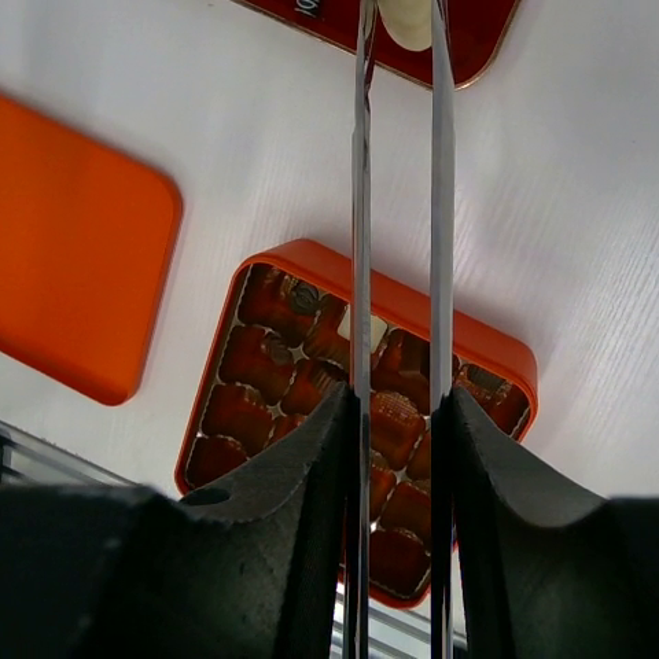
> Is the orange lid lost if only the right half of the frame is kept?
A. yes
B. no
A
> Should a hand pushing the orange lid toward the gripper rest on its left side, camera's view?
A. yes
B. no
A
